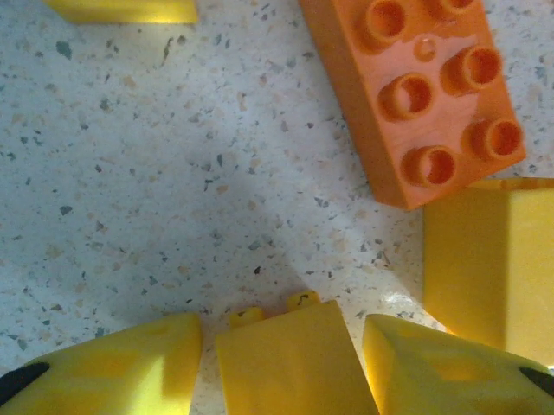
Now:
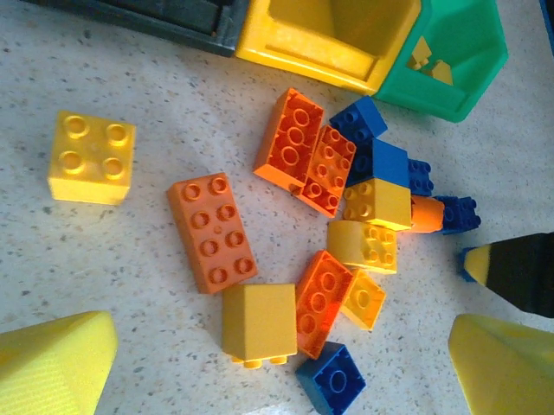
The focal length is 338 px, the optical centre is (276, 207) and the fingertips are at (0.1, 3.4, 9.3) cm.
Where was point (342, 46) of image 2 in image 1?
out of view
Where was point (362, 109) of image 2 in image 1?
out of view
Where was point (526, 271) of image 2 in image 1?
out of view
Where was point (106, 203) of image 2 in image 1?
[169, 21]
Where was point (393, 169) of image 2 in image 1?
out of view
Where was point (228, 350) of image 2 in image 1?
[433, 309]
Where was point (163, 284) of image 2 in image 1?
[302, 186]
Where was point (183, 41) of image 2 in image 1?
out of view
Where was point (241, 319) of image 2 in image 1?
[494, 262]
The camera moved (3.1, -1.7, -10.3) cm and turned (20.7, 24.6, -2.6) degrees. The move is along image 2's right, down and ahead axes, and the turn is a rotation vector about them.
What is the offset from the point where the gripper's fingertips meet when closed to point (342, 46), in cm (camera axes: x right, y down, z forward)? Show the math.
Same point in image 1: out of view, so can't triangulate
Depth: about 23.3 cm
Right of the camera = (x - centre x) * depth / focal length = (342 - 276) * 23.3 / 338 = 4.5 cm
Down from the camera = (y - centre y) * depth / focal length = (46 - 207) * 23.3 / 338 = -11.1 cm
Offset = (right, down, depth) - fingertips = (4.5, -11.1, 23.3) - (0.1, 3.4, 9.3) = (4.4, -14.5, 14.0) cm
If I closed now, would that point be between the fingertips? no
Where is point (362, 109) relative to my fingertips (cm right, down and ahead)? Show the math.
Same point in image 1: out of view, so can't triangulate
Depth: about 25.3 cm
Right of the camera = (x - centre x) * depth / focal length = (362 - 276) * 25.3 / 338 = 6.4 cm
Down from the camera = (y - centre y) * depth / focal length = (109 - 207) * 25.3 / 338 = -7.3 cm
Offset = (right, down, depth) - fingertips = (6.4, -7.3, 25.3) - (0.1, 3.4, 9.3) = (6.3, -10.7, 16.0) cm
If I closed now, would that point be between the fingertips? no
